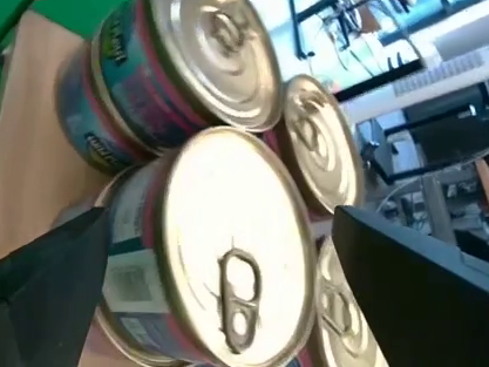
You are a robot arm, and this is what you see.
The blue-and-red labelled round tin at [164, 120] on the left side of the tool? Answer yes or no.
yes
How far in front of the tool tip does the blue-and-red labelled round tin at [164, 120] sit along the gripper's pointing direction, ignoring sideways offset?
2.3 in
